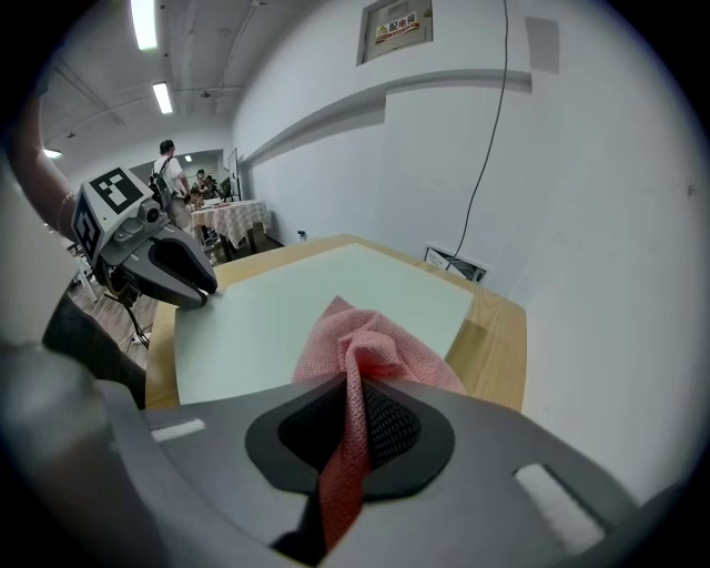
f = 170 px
- farthest of the surface at (500, 369) and the cloth near (366, 340): The surface at (500, 369)
- straight-line distance the surface at (315, 194) to the surface at (229, 359): 158 centimeters
- closer one (the surface at (229, 359), the surface at (386, 137)): The surface at (229, 359)
- larger camera distance the surface at (264, 189) or the surface at (315, 194): The surface at (264, 189)
- range to the surface at (279, 192): 188 centimeters
